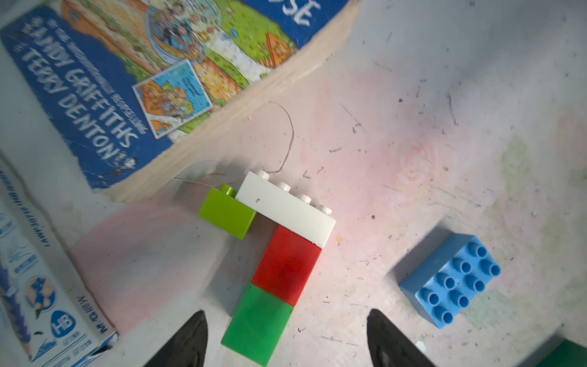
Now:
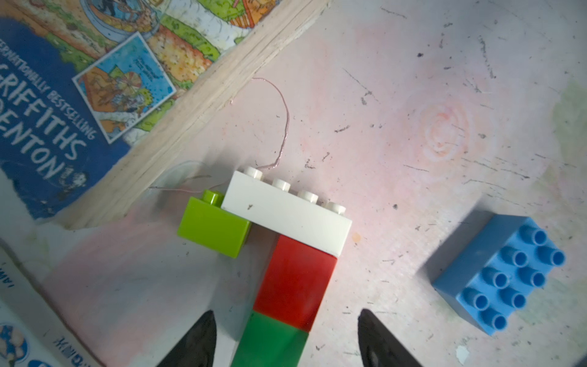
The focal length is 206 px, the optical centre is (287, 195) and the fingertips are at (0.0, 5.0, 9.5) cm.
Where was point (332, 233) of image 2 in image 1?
[320, 228]
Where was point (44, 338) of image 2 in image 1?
[70, 293]
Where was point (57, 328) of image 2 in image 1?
[79, 287]
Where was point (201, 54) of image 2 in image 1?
[234, 82]
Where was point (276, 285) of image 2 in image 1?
[271, 265]
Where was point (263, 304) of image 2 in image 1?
[259, 279]
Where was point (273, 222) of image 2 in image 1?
[274, 214]
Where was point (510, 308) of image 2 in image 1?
[457, 307]
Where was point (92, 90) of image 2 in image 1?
[147, 97]
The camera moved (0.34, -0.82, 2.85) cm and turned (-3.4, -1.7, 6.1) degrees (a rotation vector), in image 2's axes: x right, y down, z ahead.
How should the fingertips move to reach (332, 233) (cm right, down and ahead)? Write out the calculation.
Match in image 1: (320, 228)
Lens distortion: small
With the camera's turn undone = (320, 228) rotated by (3.4, 1.7, -6.1) degrees = (329, 212)
Shift in y = 212 − 233 = -21 px
Pixels from centre = 212 − 195 = 17 px
Depth = (focal length × move down − pixels from centre × move ahead) ÷ shift = (206 × (-0.82) − 17 × 2.85) ÷ (-21) = (-168.92 − 48.45) ÷ (-21) = -217.37 ÷ (-21) = 10.4 cm
Right of the camera = (x − centre x) × depth ÷ focal length = (332 − 287) × 10.4 ÷ 206 = 2.3 cm
Down from the camera = (y − centre y) × depth ÷ focal length = (233 − 195) × 10.4 ÷ 206 = 1.9 cm
From the fingertips = (right, down, depth) − fingertips = (2.3, 1.9, 10.4) − (0.0, 5.0, 9.5) = (2.3, -3.1, 0.9) cm
Would closing now pinch that exact spot? no
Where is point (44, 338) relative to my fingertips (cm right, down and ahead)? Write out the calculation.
Match in image 1: (70, 293)
Lens distortion: small
With the camera's turn undone = (70, 293) rotated by (3.4, 1.7, -6.1) degrees = (99, 297)
Shift in x = 99 − 44 = 55 px
Pixels from centre = 99 − 287 = -188 px
Depth = (focal length × move right − pixels from centre × move ahead) ÷ shift = (206 × 0.34 − (-188) × 2.85) ÷ 55 = (70.04 − (-535.8)) ÷ 55 = 605.84 ÷ 55 = 11.0 cm
Right of the camera ≈ -13.0 cm
Down from the camera ≈ 7.1 cm
From the fingertips = (right, down, depth) − fingertips = (-13.0, 7.1, 11.0) − (0.0, 5.0, 9.5) = (-13.0, 2.1, 1.5) cm
Would closing now pinch that exact spot? no
